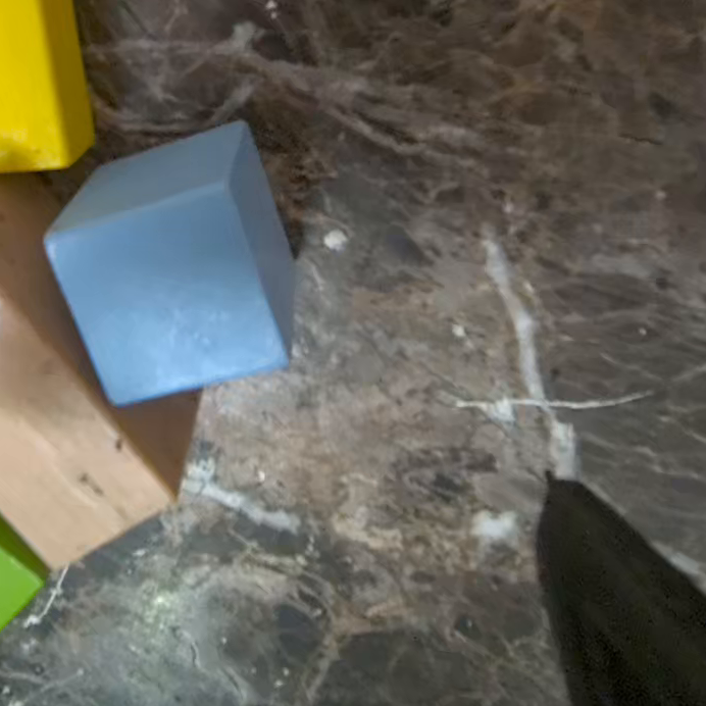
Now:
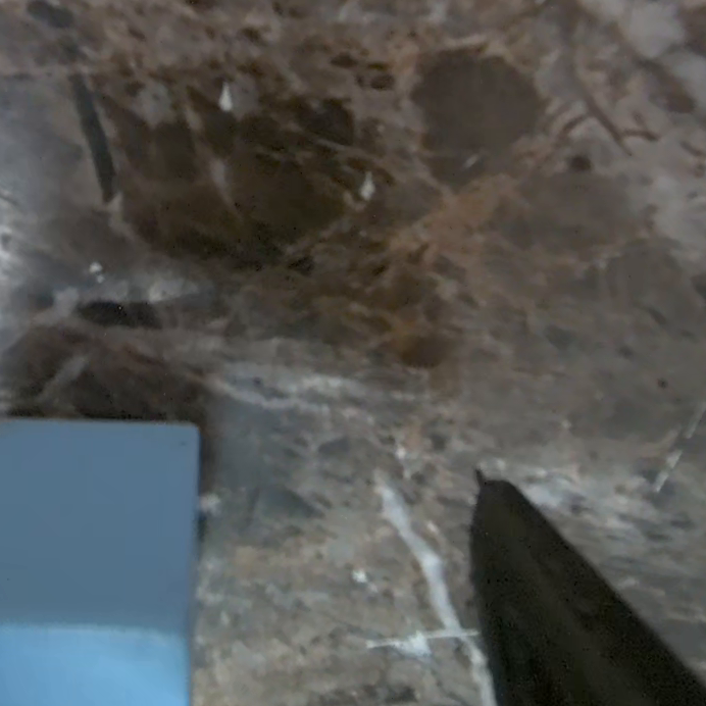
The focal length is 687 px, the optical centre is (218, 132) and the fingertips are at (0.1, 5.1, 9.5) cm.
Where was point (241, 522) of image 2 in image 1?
[360, 263]
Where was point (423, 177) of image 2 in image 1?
out of view
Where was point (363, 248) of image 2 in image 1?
[497, 5]
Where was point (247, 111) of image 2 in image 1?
out of view
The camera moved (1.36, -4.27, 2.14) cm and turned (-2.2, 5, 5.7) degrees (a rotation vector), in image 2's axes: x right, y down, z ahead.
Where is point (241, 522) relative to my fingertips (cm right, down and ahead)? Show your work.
Same point in image 1: (360, 263)
Lens distortion: small
With the camera's turn undone = (360, 263) rotated by (2.2, -5, -5.7) degrees = (309, 223)
Disparity in y = 223 - 522 = -299 px
Pixels from centre = 223 - 132 = 91 px
Depth = (focal length × move down - pixels from centre × move ahead) / disparity = (687 × (-4.27) - 91 × 2.14) / (-299) = (-2933.49 - 194.74) / (-299) = -3128.23 / (-299) = 10.5 cm
Right of the camera ≈ 0.3 cm
Down from the camera ≈ 5.6 cm
From the fingertips = (right, down, depth) - fingertips = (0.3, 5.6, 10.5) - (0.1, 5.1, 9.5) = (0.2, 0.5, 1.0) cm
Between the fingers? maybe
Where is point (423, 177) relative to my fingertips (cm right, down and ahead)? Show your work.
Same point in image 1: out of view, so can't triangulate
Estimated depth ≈ 9.1 cm
Right of the camera = (x - centre x) × depth / focal length = (423 - 218) × 9.1 / 687 = 2.7 cm
Down from the camera = (y - centre y) × depth / focal length = (177 - 132) × 9.1 / 687 = 0.6 cm
From the fingertips = (right, down, depth) - fingertips = (2.7, 0.6, 9.1) - (0.1, 5.1, 9.5) = (2.6, -4.5, -0.4) cm
Between the fingers? no
